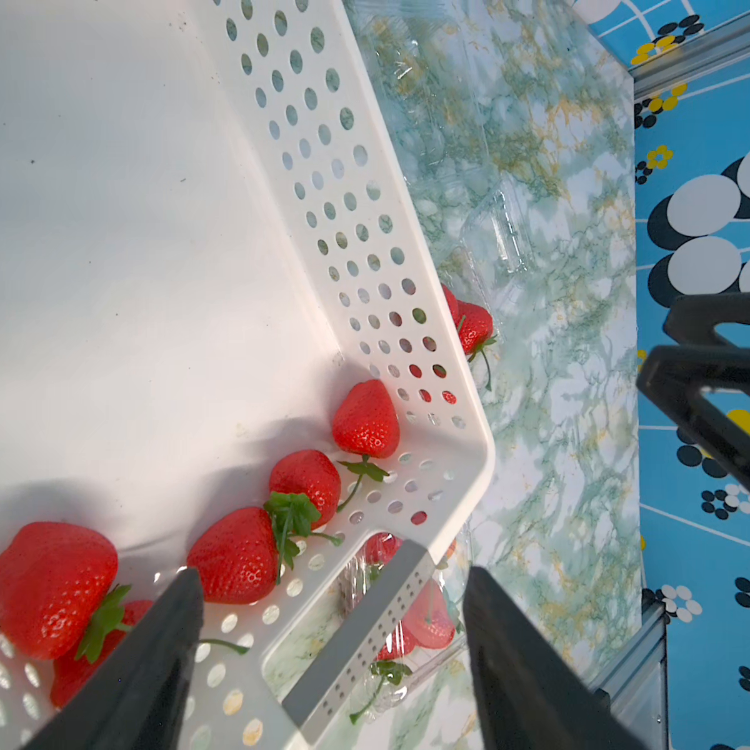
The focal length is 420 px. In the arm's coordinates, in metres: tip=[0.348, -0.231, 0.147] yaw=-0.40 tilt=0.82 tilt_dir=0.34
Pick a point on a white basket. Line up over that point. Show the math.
White basket: at (32, 314)
Spot straight below the gripper: (151, 480)
Gap right in the picture ≈ -0.048 m
Gap up in the picture ≈ 0.070 m
Picture right, in the arm's axes = (cos(yaw), sin(yaw)) = (cos(-0.40), sin(-0.40)) = (0.921, -0.389)
Picture up, in the arm's axes = (-sin(yaw), cos(yaw)) = (0.389, 0.921)
Move = gap right × picture right + gap up × picture up = -0.048 × (0.921, -0.389) + 0.070 × (0.389, 0.921) = (-0.017, 0.083) m
Goal = tip + move = (0.348, -0.231) + (-0.017, 0.083) = (0.331, -0.148) m
Distance to move = √((-0.017)² + 0.083²) = 0.085 m
Lined up before moving (within 0.02 m)? 0.085 ≥ 0.02, so no
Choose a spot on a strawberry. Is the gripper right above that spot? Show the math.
Strawberry: at (53, 574)
Spot straight below the gripper: (151, 480)
Gap right in the picture ≈ -0.042 m
Gap up in the picture ≈ -0.022 m
Picture right, in the arm's axes = (cos(yaw), sin(yaw)) = (cos(-0.40), sin(-0.40)) = (0.921, -0.389)
Picture up, in the arm's axes = (-sin(yaw), cos(yaw)) = (0.389, 0.921)
Move = gap right × picture right + gap up × picture up = -0.042 × (0.921, -0.389) + (-0.022) × (0.389, 0.921) = (-0.047, -0.004) m
Goal = tip + move = (0.348, -0.231) + (-0.047, -0.004) = (0.301, -0.235) m
Distance to move = √((-0.047)² + (-0.004)²) = 0.047 m
Lined up (within 0.02 m)? 0.047 ≥ 0.02, so no
